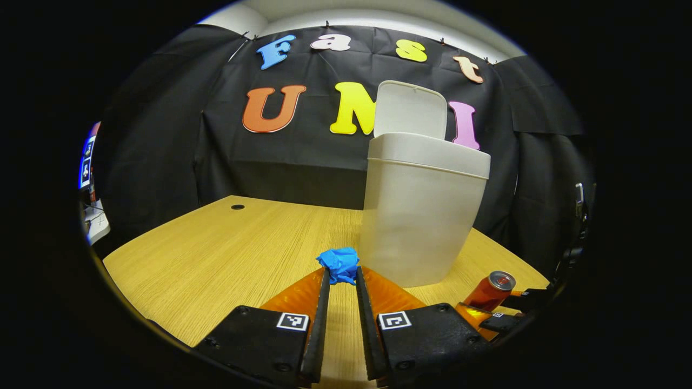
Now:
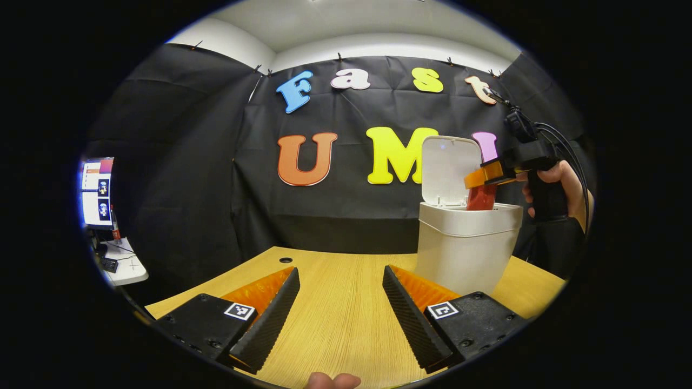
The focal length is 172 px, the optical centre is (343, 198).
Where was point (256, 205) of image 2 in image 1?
[218, 155]
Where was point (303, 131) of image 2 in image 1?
[273, 84]
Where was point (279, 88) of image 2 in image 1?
[259, 49]
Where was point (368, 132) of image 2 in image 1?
[338, 85]
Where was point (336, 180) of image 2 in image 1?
[298, 128]
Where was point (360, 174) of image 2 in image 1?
[323, 124]
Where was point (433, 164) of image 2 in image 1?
[389, 105]
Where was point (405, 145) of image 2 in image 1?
[374, 101]
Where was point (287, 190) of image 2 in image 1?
[249, 137]
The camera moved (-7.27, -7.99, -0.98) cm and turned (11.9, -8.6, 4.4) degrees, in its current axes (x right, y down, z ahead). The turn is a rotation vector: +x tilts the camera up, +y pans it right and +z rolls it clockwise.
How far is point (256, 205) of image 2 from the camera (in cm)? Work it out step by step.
Match in image 1: (218, 155)
Lens distortion: too large to triangulate
Depth: about 72.4 cm
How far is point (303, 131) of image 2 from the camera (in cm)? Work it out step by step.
Match in image 1: (273, 84)
Lens distortion: too large to triangulate
Depth: about 73.3 cm
